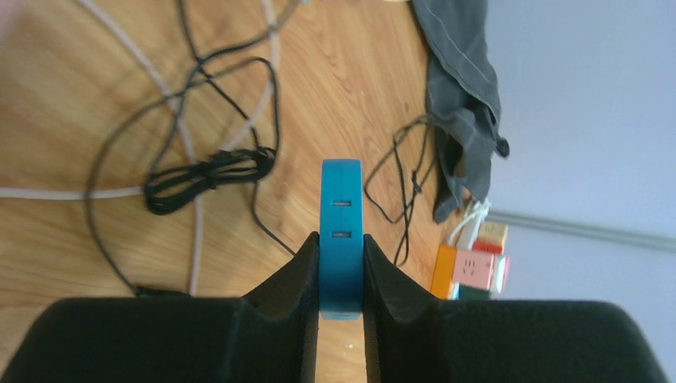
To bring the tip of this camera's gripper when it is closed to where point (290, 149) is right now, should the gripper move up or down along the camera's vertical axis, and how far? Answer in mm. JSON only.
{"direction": "up", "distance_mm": 48}

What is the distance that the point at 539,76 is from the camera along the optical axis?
1.918 ft

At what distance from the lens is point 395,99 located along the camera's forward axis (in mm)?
354

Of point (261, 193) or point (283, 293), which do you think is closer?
point (283, 293)

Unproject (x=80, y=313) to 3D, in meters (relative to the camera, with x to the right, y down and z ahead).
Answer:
(-0.026, 0.012, 0.034)

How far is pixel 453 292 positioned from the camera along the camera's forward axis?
63.0 cm

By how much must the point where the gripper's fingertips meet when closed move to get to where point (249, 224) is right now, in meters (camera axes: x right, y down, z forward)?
(-0.054, -0.002, 0.049)

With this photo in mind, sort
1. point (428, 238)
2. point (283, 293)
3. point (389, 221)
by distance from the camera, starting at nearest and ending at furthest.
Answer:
point (283, 293) → point (389, 221) → point (428, 238)

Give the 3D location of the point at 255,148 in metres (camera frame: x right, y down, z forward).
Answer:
(-0.049, -0.026, 0.191)

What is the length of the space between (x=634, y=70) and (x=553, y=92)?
4.35 inches

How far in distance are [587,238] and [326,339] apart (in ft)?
2.941

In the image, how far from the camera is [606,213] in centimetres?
83.1

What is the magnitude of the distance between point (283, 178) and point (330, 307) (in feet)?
0.375

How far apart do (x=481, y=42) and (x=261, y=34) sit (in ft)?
1.211

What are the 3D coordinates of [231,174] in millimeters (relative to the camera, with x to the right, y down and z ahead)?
(-53, -10, 161)

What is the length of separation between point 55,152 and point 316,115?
0.154m

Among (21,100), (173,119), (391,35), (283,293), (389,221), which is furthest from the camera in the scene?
(389,221)

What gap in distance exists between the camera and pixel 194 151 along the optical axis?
0.522ft

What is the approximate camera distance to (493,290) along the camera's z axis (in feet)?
1.915

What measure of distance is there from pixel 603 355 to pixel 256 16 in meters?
0.198

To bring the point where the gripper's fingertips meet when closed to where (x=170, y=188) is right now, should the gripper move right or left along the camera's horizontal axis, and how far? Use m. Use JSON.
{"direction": "left", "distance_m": 0.074}

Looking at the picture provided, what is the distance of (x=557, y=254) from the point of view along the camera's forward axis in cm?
91.0

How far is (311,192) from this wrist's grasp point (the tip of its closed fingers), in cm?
10.2

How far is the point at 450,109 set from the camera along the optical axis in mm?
446

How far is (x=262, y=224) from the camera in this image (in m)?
0.207

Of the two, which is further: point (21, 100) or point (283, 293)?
point (21, 100)
